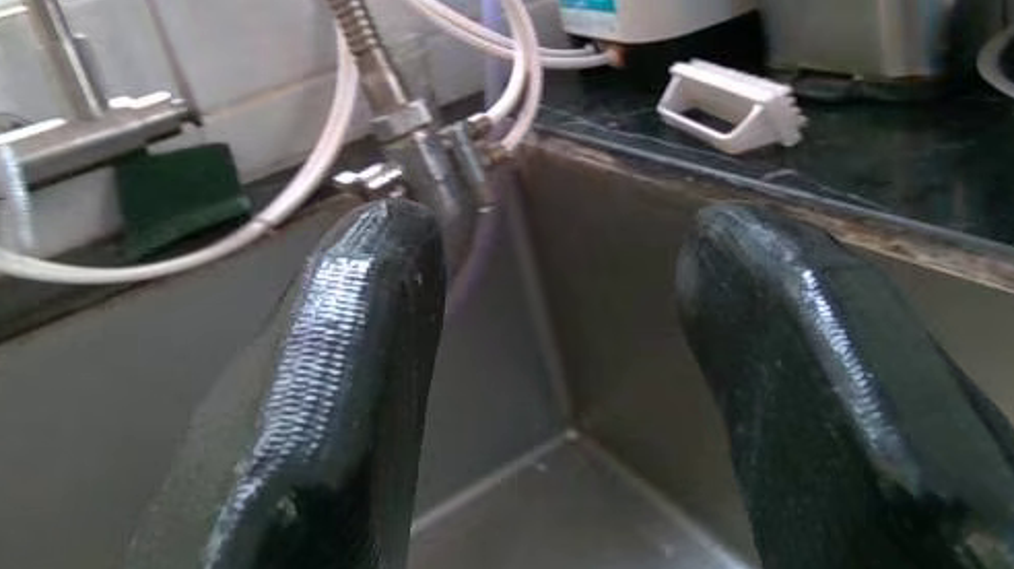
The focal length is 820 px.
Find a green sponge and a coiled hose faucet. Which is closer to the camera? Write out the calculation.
Green sponge: pixel (178, 192), depth ≈ 42.6 cm
Coiled hose faucet: pixel (433, 172), depth ≈ 33.4 cm
Compare the depths: 33.4 < 42.6
Closer to the camera: coiled hose faucet
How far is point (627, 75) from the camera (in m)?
0.471
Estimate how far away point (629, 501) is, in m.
0.478
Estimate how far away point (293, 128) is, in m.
0.476
